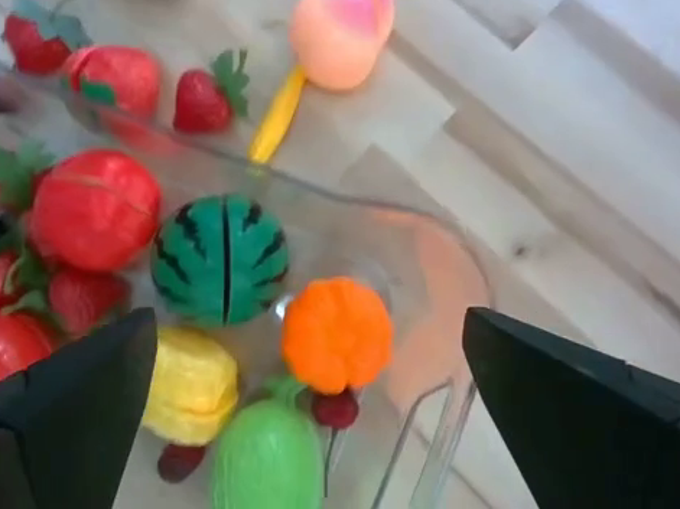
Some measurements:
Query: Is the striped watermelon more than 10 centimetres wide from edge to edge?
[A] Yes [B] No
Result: B
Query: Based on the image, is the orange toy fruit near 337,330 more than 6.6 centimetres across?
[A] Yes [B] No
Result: B
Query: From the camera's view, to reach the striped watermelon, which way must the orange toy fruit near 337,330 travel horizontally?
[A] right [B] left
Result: B
